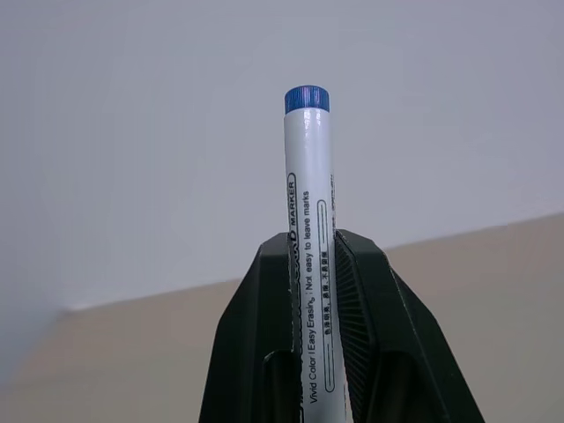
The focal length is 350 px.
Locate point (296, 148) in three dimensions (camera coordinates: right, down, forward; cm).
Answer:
(0.4, -1.8, 9.3)

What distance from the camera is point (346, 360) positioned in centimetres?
7.4

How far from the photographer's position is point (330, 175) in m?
0.094

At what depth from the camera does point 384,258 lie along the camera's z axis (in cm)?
7.5

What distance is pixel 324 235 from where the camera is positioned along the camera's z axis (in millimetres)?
90

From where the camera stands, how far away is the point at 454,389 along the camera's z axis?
0.182 ft

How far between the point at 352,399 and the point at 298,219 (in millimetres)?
44

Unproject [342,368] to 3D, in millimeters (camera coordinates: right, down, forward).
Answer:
(15, 39, 86)

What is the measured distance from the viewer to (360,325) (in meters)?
0.064

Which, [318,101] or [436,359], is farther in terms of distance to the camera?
[318,101]

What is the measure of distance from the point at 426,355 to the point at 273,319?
0.089 feet

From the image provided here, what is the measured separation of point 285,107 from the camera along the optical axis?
0.098m

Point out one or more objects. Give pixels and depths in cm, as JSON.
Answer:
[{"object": "blue cap", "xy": [307, 100], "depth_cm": 9.3}]

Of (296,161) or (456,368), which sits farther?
(296,161)

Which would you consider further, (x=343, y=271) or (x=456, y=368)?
(x=343, y=271)

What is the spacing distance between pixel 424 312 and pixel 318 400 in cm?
3.8

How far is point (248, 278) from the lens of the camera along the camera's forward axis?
7.4 cm
